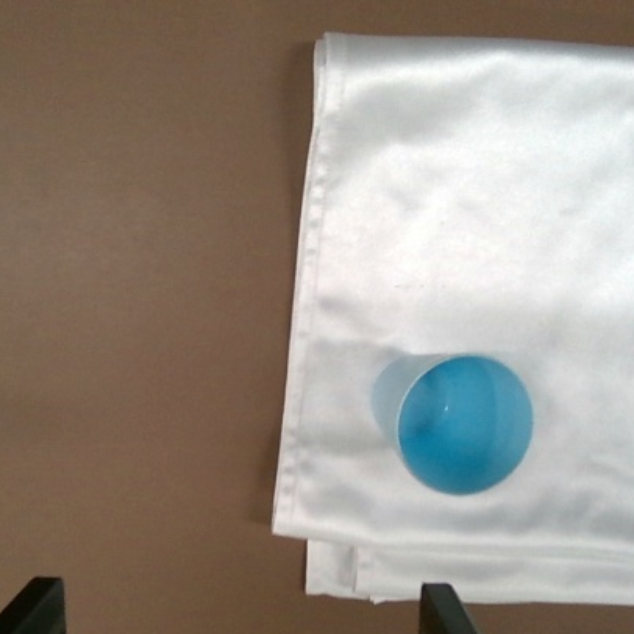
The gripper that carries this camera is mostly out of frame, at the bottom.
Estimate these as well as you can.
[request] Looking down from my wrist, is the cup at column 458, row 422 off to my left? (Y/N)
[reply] N
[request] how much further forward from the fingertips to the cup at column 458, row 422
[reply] About 0.227 m, forward only.
